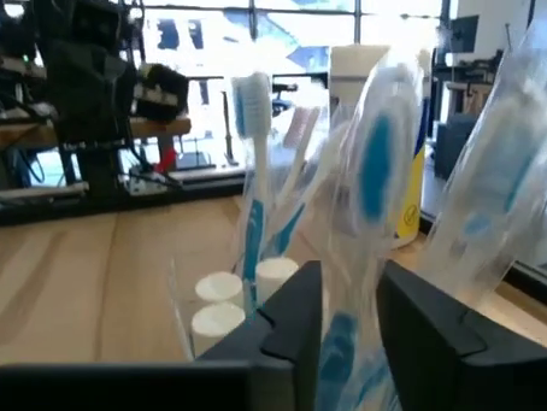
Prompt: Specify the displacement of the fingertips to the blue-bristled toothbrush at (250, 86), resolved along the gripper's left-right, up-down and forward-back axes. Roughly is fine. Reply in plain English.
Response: Should be 0.04 m to the left, 0.05 m up and 0.09 m forward.

